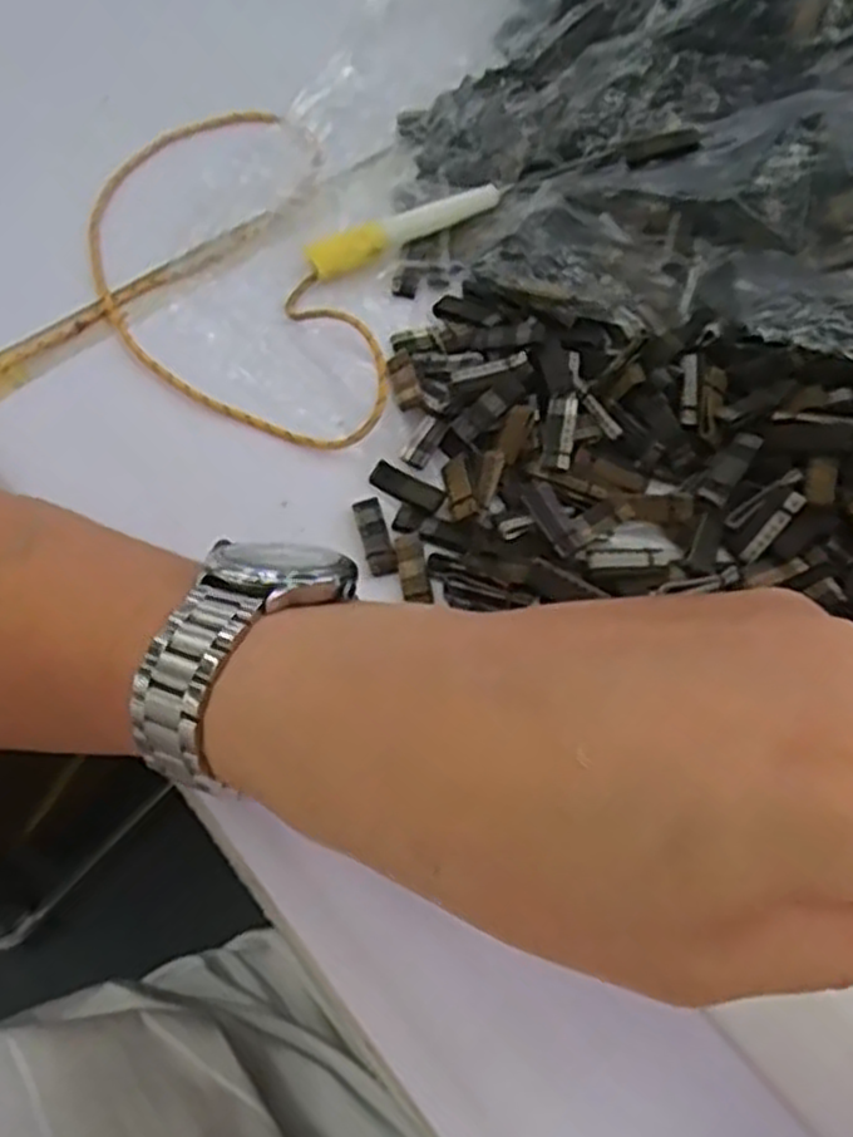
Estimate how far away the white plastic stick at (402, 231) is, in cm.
37.4
